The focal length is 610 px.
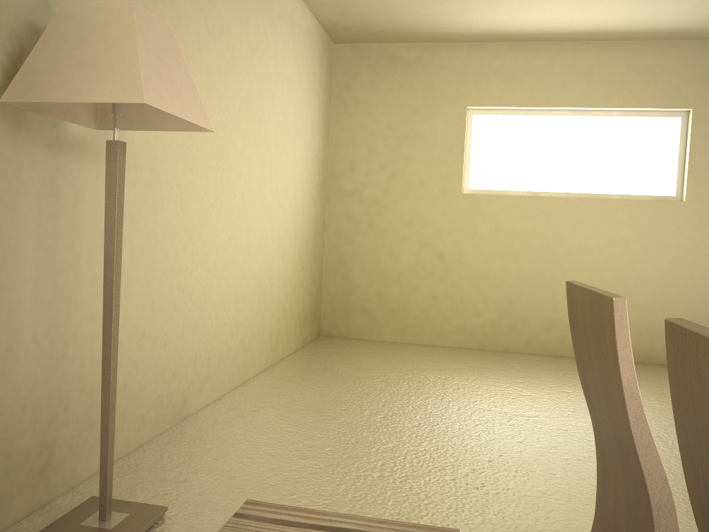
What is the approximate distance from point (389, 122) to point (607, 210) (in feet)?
7.41

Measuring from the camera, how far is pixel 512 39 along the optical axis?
5.81m

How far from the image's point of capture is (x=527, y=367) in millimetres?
5348

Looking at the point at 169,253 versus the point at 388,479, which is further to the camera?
the point at 169,253

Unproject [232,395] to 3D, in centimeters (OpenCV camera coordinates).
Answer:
(-79, 84, 399)

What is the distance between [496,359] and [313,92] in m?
2.95

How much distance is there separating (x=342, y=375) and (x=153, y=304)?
2.02m

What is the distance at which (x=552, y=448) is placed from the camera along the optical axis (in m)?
3.27

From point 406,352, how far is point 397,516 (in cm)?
337

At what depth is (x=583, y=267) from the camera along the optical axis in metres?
5.85

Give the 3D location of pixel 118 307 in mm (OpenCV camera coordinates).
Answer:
(-823, 146, 2137)

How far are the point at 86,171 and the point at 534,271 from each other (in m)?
4.50

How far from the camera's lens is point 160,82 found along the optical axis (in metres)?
1.95

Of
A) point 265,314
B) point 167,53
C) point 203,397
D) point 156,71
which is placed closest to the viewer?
point 156,71

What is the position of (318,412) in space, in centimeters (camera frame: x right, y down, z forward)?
(-22, 88, 370)

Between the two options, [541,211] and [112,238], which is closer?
[112,238]

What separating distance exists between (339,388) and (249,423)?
1005 mm

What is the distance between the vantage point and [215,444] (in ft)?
10.1

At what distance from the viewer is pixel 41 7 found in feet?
7.04

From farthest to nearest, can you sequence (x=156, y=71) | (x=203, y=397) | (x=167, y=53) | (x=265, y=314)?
(x=265, y=314), (x=203, y=397), (x=167, y=53), (x=156, y=71)

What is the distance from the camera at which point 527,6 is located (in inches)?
196

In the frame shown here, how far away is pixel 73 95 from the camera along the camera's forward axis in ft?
6.11

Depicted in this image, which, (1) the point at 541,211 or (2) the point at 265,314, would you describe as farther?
(1) the point at 541,211
